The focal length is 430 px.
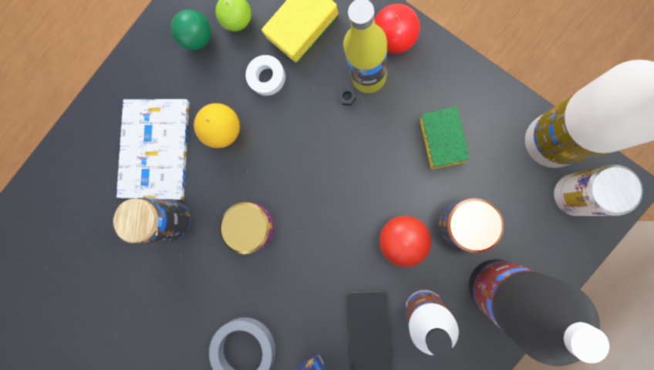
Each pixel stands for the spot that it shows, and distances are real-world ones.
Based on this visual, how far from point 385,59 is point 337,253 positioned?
319 millimetres

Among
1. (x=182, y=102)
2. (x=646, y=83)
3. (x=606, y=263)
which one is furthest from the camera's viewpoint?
(x=606, y=263)

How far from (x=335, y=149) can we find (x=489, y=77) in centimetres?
28.0

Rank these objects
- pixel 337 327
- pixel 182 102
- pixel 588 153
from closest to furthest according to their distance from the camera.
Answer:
pixel 588 153
pixel 337 327
pixel 182 102

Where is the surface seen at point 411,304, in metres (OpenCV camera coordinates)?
(0.126, 0.178, 0.635)

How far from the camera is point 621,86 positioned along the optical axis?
43.0cm

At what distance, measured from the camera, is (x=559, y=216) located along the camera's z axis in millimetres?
669

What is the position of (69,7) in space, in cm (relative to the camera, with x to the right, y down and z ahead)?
(-114.2, -78.7, 188.4)

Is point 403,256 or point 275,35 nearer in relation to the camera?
point 403,256

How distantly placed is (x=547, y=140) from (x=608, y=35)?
1301mm

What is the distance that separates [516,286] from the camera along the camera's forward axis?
47.7cm

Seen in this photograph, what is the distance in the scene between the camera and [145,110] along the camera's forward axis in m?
0.77

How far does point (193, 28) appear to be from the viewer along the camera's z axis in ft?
2.35

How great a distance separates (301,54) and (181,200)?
13.15 inches

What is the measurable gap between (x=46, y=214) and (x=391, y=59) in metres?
0.69

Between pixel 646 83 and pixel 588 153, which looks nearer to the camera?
pixel 646 83

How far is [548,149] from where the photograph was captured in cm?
60.9

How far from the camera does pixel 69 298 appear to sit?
2.537 ft

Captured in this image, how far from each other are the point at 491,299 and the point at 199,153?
52.9 cm

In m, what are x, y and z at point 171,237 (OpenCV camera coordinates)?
(-0.260, 0.088, 0.711)

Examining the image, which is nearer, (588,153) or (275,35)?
(588,153)

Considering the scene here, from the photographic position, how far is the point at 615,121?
1.449 ft

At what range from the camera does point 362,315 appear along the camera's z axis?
27.21 inches
